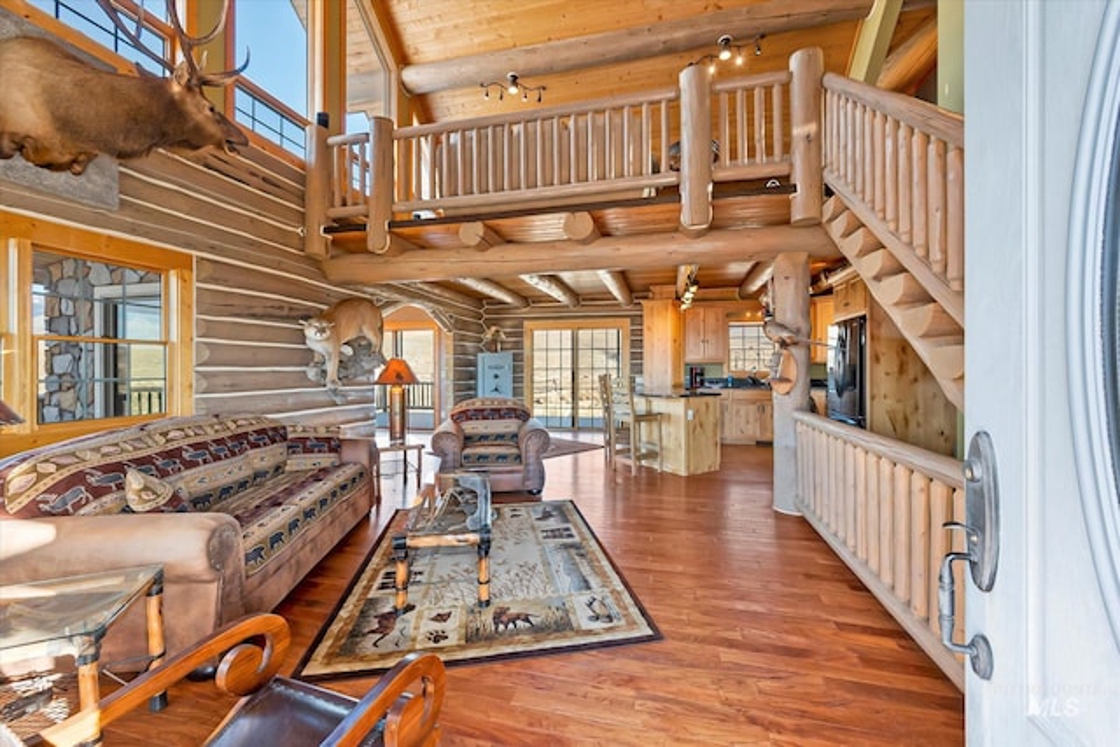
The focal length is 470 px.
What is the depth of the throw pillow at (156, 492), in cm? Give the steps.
Endpoints: (125, 500), (186, 500)
Actual span ≈ 27.3 cm
Span in the image = 186 - 125 = 61 px
Distance from the camera = focal length × actual span / span in the image = 470 × 27.3 / 61 = 210.3 cm
